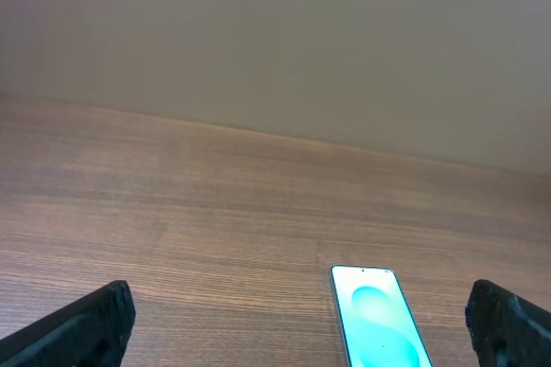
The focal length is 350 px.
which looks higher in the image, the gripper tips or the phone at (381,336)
the gripper tips
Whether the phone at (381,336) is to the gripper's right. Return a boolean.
true
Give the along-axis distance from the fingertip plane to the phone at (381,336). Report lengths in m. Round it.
0.13
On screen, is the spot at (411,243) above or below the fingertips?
above
